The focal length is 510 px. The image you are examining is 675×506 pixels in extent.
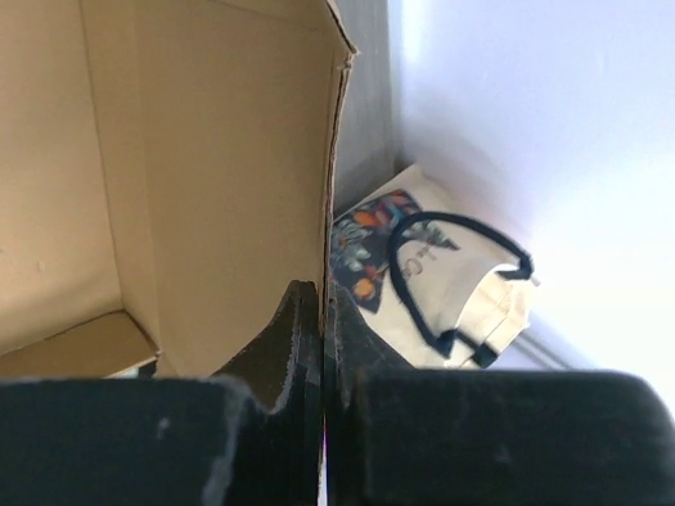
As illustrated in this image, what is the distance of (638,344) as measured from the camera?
2.175ft

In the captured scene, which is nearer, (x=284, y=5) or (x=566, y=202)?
(x=284, y=5)

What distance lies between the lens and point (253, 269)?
0.713ft

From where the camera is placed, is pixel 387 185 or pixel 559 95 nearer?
pixel 559 95

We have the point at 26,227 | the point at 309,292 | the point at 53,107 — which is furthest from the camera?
the point at 26,227

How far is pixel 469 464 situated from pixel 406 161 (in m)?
0.746

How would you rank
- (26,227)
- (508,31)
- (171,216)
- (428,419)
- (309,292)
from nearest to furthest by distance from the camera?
(428,419) < (309,292) < (171,216) < (26,227) < (508,31)

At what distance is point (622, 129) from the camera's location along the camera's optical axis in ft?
1.524

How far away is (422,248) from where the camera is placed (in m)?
0.572

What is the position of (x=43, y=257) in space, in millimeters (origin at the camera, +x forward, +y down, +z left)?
(339, 3, 201)

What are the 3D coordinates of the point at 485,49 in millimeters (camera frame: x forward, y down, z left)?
(515, -211, -153)

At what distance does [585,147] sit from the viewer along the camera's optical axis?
50.9 cm

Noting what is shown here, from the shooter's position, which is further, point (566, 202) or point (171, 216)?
point (566, 202)

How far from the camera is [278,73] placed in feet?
0.553

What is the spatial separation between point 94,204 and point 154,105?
125 mm

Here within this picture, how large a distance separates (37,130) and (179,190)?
11.6cm

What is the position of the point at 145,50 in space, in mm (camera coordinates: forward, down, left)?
(248, -102, 96)

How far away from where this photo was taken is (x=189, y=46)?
8.44 inches

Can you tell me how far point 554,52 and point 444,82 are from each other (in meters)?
0.152

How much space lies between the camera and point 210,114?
21.5 centimetres

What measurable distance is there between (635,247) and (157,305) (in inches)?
19.60

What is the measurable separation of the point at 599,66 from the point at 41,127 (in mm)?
443

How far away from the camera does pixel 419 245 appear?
57.5 cm
